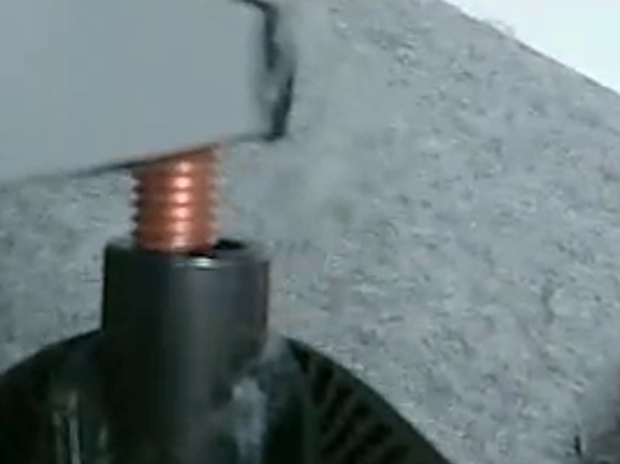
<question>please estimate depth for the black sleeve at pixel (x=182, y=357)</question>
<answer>11.4 cm</answer>
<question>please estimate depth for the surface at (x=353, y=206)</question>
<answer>35.5 cm</answer>
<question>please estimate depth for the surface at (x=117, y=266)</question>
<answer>11.6 cm</answer>
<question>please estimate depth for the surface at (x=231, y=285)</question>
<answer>11.5 cm</answer>
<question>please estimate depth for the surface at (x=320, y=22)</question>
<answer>45.0 cm</answer>
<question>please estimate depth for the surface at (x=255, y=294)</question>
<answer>11.8 cm</answer>
